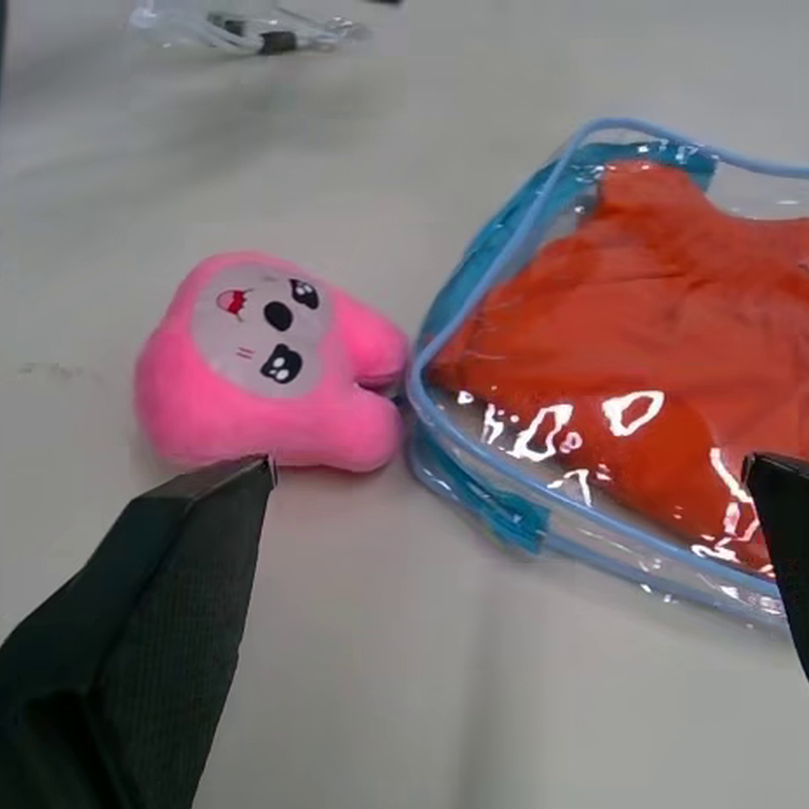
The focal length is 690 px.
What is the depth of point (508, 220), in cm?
32.9
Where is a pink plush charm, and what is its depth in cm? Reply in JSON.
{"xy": [260, 361], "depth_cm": 21.7}
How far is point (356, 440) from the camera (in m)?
0.230
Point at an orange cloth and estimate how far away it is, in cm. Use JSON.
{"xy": [679, 339], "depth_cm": 27.1}
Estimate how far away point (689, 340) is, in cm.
27.1
